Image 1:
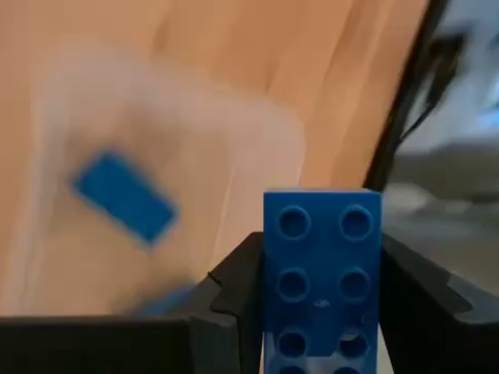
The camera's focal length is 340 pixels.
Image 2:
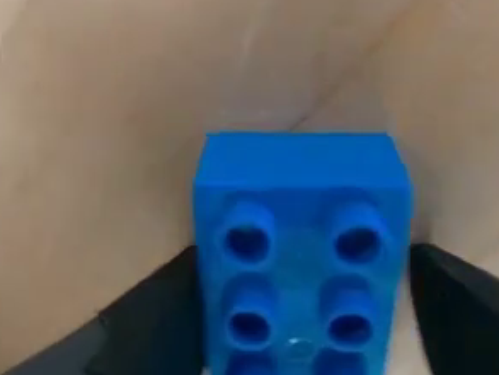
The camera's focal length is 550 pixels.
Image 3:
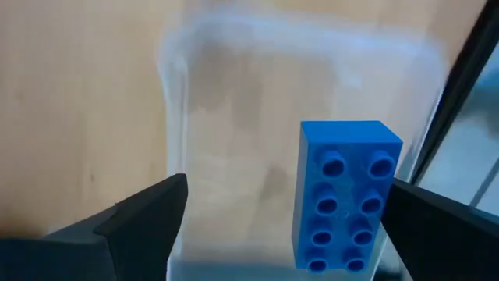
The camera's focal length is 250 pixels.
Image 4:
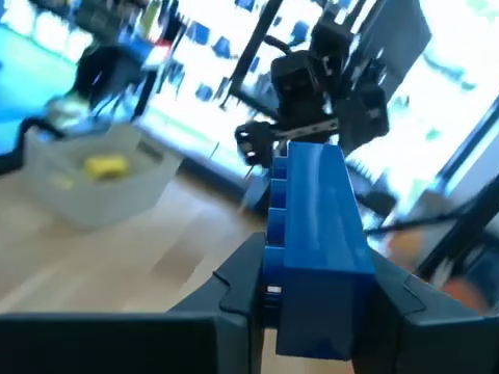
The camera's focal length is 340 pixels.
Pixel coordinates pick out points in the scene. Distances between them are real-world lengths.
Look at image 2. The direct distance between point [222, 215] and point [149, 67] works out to 3 cm.
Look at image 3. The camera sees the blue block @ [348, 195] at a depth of 9 cm.
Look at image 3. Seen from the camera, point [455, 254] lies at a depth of 7 cm.
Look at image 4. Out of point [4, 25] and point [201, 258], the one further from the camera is point [4, 25].
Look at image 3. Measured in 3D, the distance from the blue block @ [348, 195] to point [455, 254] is 3 cm.
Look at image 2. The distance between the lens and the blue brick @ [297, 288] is 8 cm.
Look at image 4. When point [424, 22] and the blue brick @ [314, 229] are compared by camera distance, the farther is point [424, 22].
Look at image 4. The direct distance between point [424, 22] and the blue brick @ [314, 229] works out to 136 cm.
